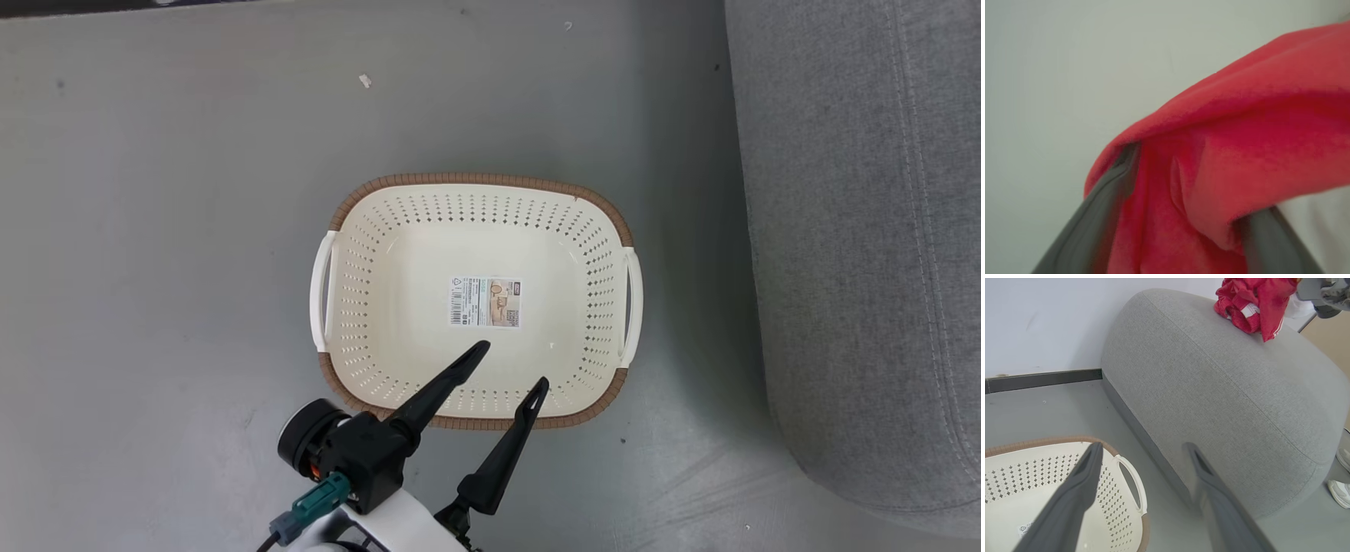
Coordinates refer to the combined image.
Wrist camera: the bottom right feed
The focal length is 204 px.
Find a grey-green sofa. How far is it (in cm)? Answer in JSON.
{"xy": [1224, 384], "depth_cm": 34.5}
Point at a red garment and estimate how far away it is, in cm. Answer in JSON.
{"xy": [1253, 302], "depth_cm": 37.8}
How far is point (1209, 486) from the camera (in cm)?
7.8
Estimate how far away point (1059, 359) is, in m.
0.543
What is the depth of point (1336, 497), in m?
0.858
